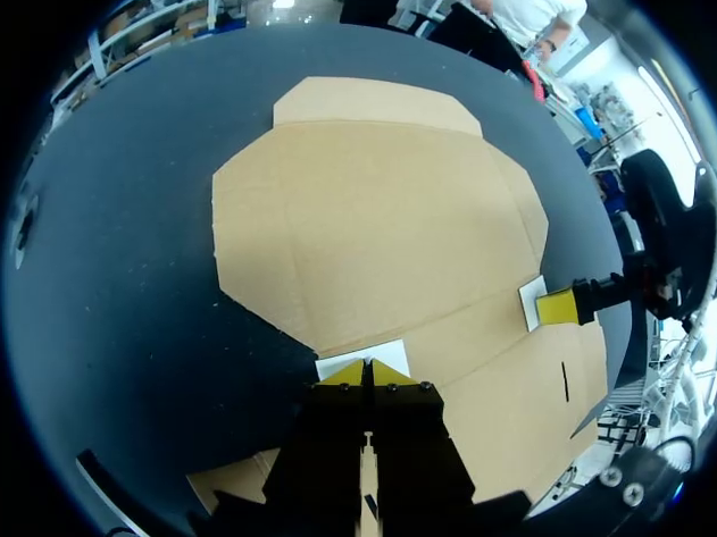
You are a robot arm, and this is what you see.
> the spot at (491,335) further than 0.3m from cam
No.
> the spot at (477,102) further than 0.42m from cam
No.
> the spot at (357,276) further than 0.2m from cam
No.
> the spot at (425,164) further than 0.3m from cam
No.
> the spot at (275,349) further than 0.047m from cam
Yes.
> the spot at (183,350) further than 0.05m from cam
Yes.
